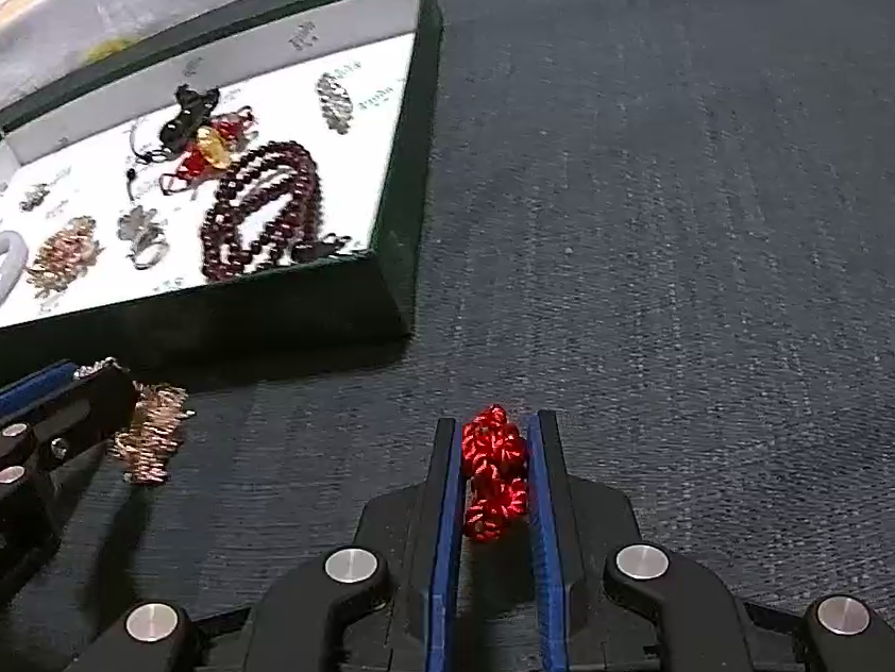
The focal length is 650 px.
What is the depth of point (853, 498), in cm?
12.7
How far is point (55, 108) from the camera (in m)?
0.35
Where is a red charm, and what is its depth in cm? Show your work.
Position in the image: (496, 458)
Edge pixels: (493, 405), (497, 538)
Size in the image = sqrt((497 - 493)^2 + (538 - 405)^2) = 133 px
Actual size ≈ 2.6 cm
Distance from the camera = focal length * actual size / size in the image = 650 * 2.6 / 133 = 12.7 cm
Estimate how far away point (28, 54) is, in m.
0.59
